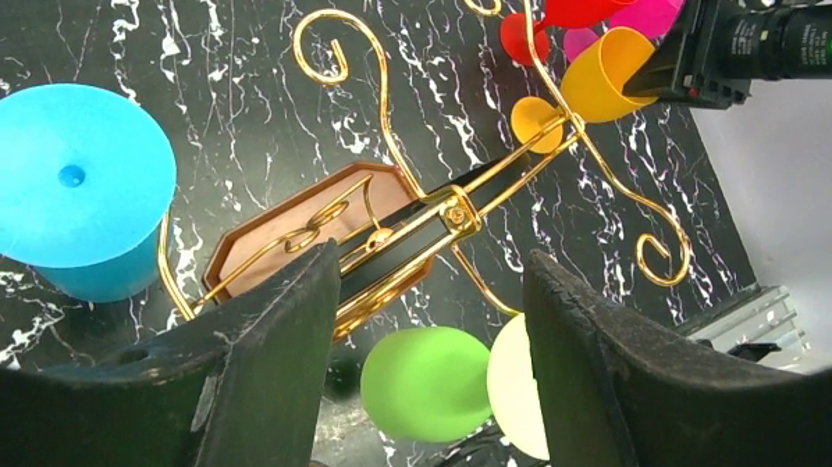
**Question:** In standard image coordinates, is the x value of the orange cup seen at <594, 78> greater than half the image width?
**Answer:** yes

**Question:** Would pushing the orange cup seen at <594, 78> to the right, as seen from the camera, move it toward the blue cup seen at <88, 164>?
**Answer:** no

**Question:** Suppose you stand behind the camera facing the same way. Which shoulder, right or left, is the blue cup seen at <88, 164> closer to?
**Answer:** left

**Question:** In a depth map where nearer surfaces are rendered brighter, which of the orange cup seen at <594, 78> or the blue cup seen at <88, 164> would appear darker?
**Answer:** the orange cup

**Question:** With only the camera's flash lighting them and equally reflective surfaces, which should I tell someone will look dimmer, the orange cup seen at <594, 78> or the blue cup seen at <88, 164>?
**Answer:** the orange cup

